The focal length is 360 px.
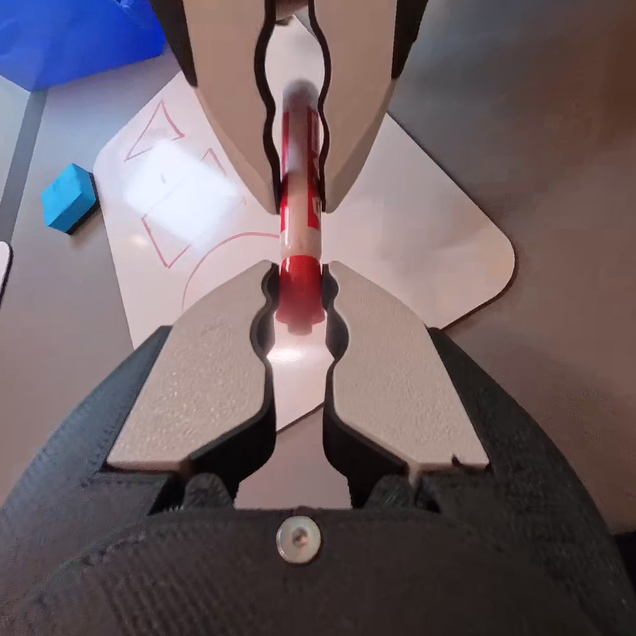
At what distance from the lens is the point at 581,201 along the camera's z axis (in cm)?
16.5

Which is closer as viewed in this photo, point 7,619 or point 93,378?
point 7,619

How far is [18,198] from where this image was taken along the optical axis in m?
0.392

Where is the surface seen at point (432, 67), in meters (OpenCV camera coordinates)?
(0.067, -0.151, 0.210)

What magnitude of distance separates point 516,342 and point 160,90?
1.193 feet

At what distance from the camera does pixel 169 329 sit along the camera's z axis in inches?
3.62

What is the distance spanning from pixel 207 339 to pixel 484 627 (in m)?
0.071

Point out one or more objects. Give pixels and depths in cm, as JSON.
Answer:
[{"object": "blue eraser", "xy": [68, 198], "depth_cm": 30.8}, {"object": "grey table", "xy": [572, 138], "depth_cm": 17.1}, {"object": "white whiteboard", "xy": [421, 232], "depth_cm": 19.2}]

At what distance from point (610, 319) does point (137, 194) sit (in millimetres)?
332

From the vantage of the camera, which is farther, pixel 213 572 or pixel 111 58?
pixel 111 58

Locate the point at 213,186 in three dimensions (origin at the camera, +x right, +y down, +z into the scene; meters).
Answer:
(-0.080, -0.101, 0.264)

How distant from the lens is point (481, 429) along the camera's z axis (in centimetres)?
7.3

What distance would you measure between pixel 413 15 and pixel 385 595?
0.472 feet

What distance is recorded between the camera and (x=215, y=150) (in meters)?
0.271

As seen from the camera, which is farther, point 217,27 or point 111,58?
point 111,58

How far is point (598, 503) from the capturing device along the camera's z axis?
144 millimetres

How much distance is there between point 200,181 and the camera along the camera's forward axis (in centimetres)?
27.0

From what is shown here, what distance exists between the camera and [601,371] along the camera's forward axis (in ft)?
0.495
